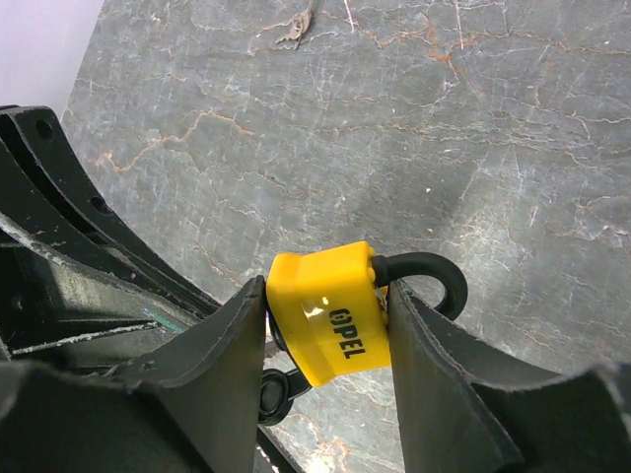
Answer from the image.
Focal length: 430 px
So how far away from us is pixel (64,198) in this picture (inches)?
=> That's 6.1 in.
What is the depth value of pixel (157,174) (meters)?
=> I'd say 0.448 m.
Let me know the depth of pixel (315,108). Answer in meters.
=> The depth is 0.332 m.
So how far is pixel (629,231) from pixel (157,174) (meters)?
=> I get 0.407 m.
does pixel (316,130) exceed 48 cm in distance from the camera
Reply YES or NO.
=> NO
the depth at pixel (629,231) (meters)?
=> Pixel (629,231) sits about 0.207 m away.
